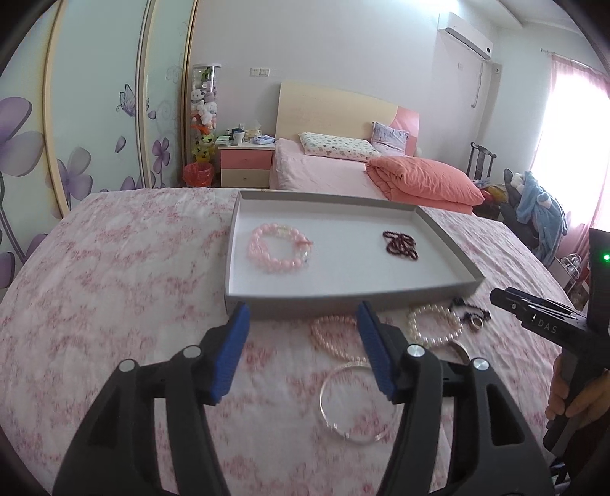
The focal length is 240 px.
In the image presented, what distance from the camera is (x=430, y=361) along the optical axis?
6.5cm

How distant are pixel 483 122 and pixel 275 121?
2.718 metres

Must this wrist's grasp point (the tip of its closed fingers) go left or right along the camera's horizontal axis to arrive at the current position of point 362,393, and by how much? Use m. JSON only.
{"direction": "right", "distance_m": 0.048}

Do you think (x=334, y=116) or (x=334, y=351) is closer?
(x=334, y=351)

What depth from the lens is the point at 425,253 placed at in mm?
334

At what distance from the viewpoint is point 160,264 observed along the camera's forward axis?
239 mm

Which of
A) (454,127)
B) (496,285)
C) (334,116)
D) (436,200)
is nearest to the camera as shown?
(496,285)

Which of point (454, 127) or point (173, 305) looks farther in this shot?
point (454, 127)

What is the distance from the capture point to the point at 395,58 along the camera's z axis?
1644mm

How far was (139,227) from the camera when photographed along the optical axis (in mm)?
287

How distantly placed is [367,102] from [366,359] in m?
2.342

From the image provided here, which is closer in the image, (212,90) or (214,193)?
(214,193)

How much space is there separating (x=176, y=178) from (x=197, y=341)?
2088mm

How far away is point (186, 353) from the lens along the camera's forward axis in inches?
2.75

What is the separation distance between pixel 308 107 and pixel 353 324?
83.56 inches

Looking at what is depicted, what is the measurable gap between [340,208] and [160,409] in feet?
1.191

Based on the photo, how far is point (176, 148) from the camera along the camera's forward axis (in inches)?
67.45

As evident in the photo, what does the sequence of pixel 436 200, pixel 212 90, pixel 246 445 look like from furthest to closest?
pixel 212 90 > pixel 436 200 > pixel 246 445

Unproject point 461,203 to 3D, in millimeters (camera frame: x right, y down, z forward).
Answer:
(996, -287, 1221)

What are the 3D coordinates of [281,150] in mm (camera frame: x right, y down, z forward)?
(-175, -762, 1707)

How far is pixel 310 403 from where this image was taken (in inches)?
5.95

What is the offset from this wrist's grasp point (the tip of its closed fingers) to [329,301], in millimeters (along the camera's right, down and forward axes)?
(22, 11, 71)

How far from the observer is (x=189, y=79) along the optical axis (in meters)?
1.475

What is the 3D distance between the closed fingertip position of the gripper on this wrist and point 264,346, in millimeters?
81

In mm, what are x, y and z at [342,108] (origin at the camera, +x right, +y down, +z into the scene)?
(360, -1313, 1892)

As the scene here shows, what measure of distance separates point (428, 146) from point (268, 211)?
2.722m

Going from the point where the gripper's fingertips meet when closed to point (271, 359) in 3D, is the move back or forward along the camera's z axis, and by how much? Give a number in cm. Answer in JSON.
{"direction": "forward", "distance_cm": 4.7}
